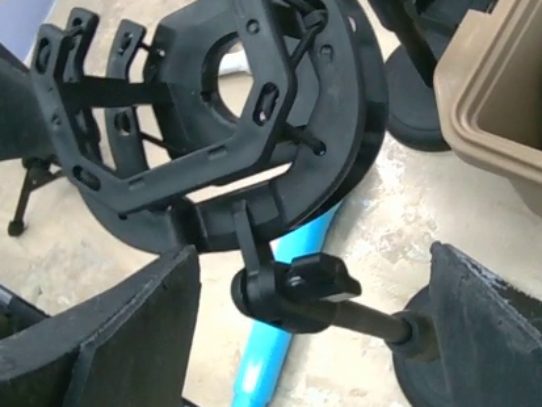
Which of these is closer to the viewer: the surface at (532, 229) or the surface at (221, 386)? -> surface at (532, 229)
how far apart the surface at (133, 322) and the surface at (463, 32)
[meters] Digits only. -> 0.236
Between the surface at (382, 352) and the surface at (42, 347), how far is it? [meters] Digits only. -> 0.372
